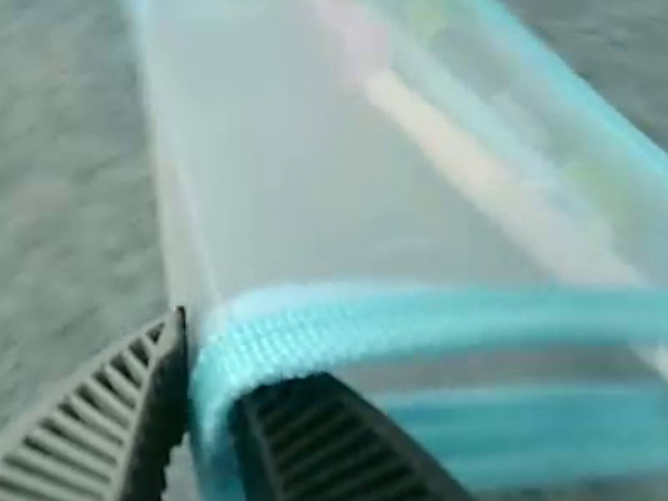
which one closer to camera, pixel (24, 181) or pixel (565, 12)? pixel (24, 181)
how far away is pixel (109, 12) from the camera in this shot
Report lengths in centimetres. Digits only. 27.3
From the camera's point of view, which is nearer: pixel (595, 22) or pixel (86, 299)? pixel (86, 299)
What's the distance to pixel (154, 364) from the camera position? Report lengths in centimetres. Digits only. 11.1
